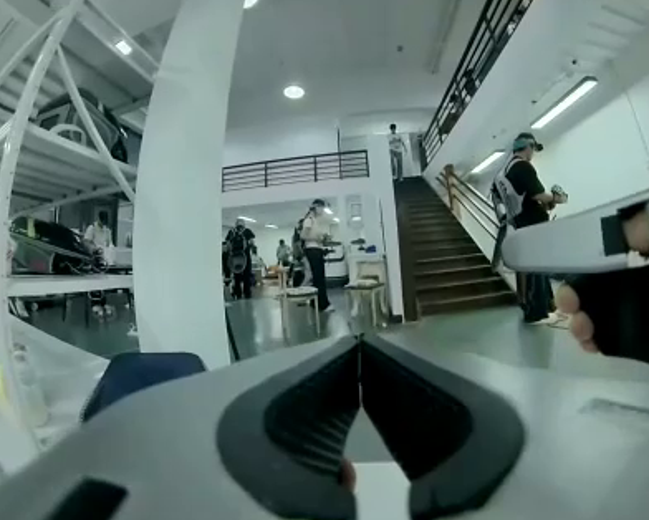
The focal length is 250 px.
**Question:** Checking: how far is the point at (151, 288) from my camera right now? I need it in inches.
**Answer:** 30.1

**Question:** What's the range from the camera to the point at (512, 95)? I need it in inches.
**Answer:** 82.0

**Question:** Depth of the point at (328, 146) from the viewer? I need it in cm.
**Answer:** 669.1

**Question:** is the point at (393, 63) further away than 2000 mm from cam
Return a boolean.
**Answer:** true

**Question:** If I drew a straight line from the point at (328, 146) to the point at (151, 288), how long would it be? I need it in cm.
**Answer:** 684.7

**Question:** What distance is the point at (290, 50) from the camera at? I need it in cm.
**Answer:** 426.9

